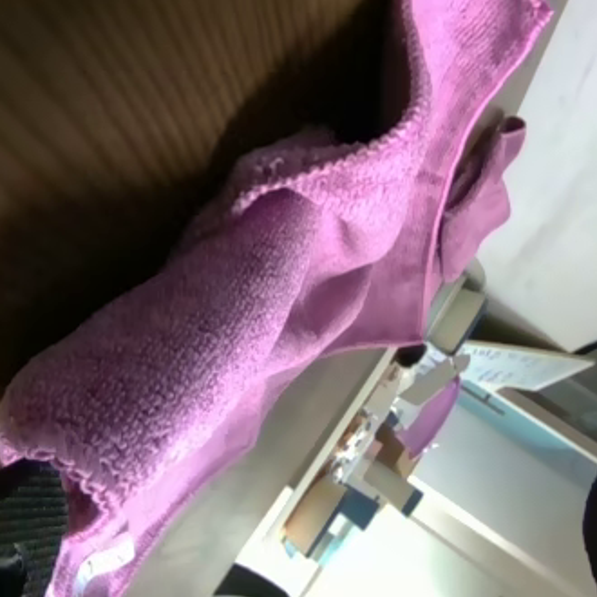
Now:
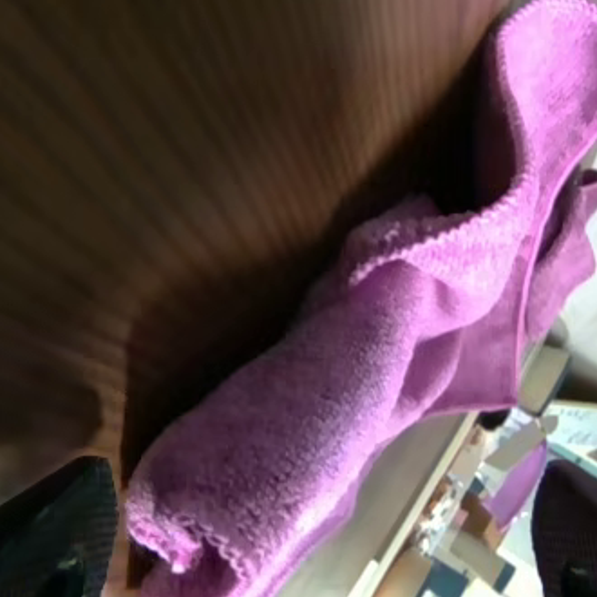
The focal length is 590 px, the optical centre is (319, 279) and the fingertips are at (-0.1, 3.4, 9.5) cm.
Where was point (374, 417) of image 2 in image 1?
[255, 350]
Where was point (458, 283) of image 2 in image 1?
[350, 216]
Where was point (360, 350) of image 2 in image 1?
[244, 282]
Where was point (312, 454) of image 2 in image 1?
[185, 387]
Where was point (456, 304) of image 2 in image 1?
[356, 240]
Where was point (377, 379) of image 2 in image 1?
[259, 311]
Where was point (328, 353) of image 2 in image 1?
[209, 285]
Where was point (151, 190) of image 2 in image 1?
out of view
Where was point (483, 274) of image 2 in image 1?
[376, 208]
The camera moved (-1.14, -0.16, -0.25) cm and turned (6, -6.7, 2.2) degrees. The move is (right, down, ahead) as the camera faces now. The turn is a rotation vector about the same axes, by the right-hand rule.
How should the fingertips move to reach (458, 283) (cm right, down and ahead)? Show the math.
Match in image 1: (350, 216)
Lens distortion: small
Corrected for the turn = (350, 216) rotated by (-6, 6.7, -2.2) degrees = (418, 275)
Disparity in x = 418 - 458 = -40 px
Pixels from centre = 418 - 319 = 99 px
Depth = (focal length * move right - pixels from centre * move ahead) / disparity = (590 * (-1.14) - 99 * (-0.25)) / (-40) = (-672.6 - (-24.75)) / (-40) = -647.85 / (-40) = 16.2 cm
Right of the camera = (x - centre x) * depth / focal length = (458 - 319) * 16.2 / 590 = 3.8 cm
Down from the camera = (y - centre y) * depth / focal length = (283 - 279) * 16.2 / 590 = 0.1 cm
From the fingertips = (right, down, depth) - fingertips = (3.8, 0.1, 16.2) - (-0.1, 3.4, 9.5) = (3.9, -3.3, 6.7) cm
Between the fingers? no
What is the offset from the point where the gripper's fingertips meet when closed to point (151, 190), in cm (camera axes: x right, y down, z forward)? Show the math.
Match in image 1: out of view, so can't triangulate
Depth by eye ~ 8.7 cm
Right of the camera = (x - centre x) * depth / focal length = (151 - 319) * 8.7 / 590 = -2.5 cm
Down from the camera = (y - centre y) * depth / focal length = (190 - 279) * 8.7 / 590 = -1.3 cm
From the fingertips = (right, down, depth) - fingertips = (-2.5, -1.3, 8.7) - (-0.1, 3.4, 9.5) = (-2.4, -4.7, -0.8) cm
Between the fingers? no
